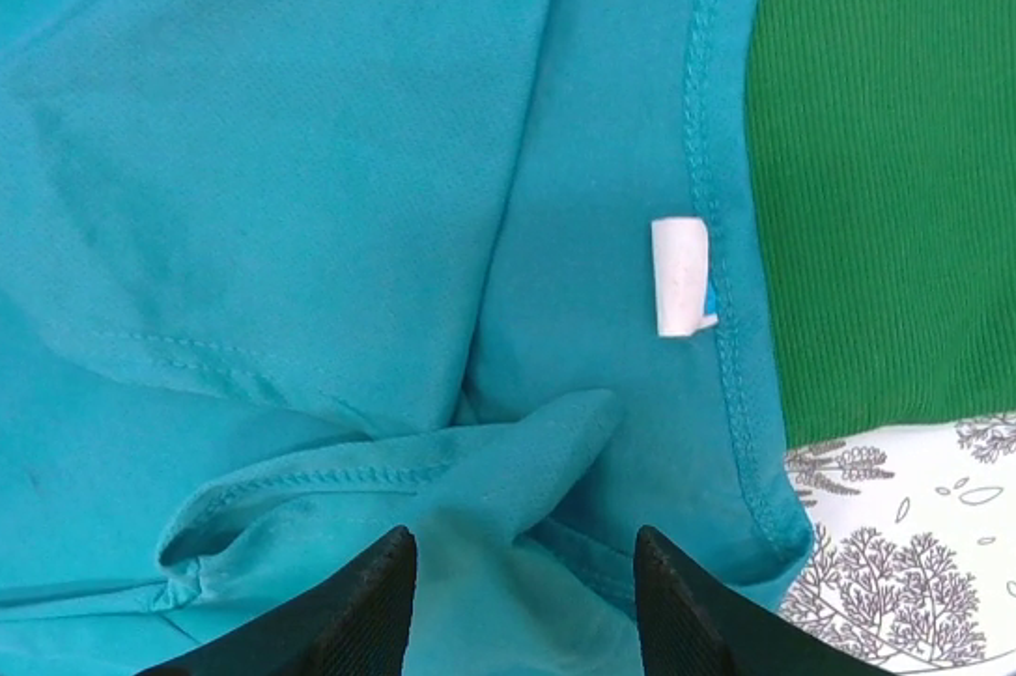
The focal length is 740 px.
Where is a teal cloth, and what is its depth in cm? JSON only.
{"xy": [305, 217], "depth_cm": 17.6}
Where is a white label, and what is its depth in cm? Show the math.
Location: (682, 277)
Endpoints: (680, 218), (688, 337)
Apparent span = √((688 − 680)² + (337 − 218)²) = 119 px
True span ≈ 2.7 cm
Distance = focal length × true span ÷ apparent span = 740 × 2.7 ÷ 119 = 16.8 cm
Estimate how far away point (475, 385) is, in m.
0.187
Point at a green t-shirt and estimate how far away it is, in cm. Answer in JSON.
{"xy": [921, 198], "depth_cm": 16.8}
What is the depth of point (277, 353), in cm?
18.6
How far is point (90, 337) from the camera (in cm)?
19.0
